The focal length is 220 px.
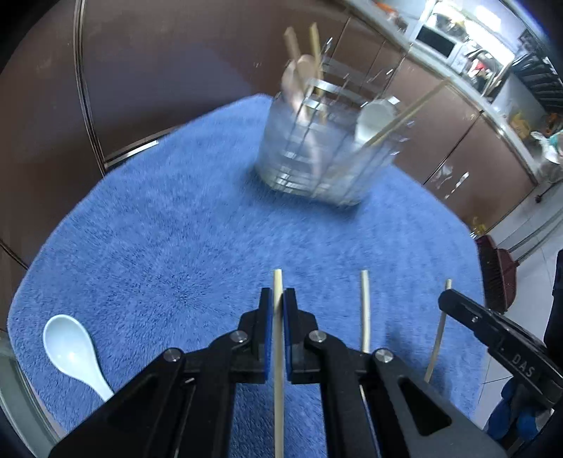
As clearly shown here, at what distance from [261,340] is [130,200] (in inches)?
7.70

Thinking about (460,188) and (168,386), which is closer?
(168,386)

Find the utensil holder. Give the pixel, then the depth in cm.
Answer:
(324, 155), 19.4 cm

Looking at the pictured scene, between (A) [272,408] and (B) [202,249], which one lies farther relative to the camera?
(B) [202,249]

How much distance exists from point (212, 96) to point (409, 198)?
1.290 ft

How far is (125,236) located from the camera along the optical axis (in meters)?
0.163

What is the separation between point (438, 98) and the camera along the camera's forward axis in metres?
0.625

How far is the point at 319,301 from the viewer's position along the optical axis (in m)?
0.182

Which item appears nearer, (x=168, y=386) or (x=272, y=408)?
(x=168, y=386)

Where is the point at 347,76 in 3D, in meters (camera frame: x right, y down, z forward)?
(0.223, -0.517, 0.532)

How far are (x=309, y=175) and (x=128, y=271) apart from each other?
0.194 meters

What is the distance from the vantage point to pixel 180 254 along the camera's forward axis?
6.75 inches

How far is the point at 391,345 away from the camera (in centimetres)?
17.3

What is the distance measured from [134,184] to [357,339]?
0.275m

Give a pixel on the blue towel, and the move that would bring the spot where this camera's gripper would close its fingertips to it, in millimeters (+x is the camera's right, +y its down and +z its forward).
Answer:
(176, 246), offset (-89, -26, 43)

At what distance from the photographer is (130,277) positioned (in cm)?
14.7

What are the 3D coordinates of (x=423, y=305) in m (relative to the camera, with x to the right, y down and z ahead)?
(0.175, 0.082, 0.208)

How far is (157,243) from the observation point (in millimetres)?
170

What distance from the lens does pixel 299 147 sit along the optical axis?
191mm
